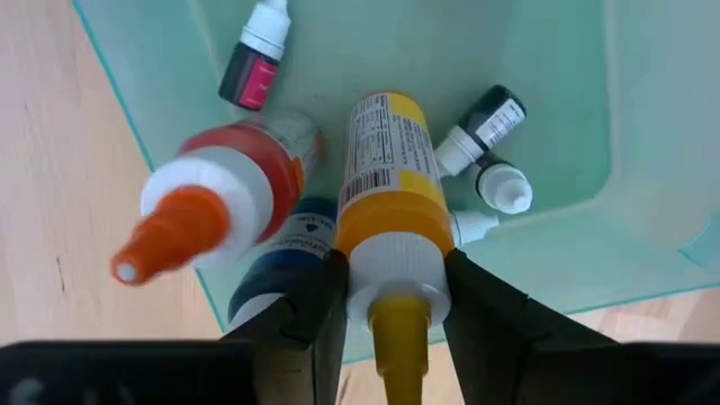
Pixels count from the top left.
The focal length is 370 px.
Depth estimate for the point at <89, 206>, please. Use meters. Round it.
0.18 m
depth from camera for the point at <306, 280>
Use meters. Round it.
0.08 m
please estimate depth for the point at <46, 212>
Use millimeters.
185 mm
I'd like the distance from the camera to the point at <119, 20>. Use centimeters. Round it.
16 cm
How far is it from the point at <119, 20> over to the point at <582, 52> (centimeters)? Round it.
20 cm
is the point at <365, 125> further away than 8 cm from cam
yep
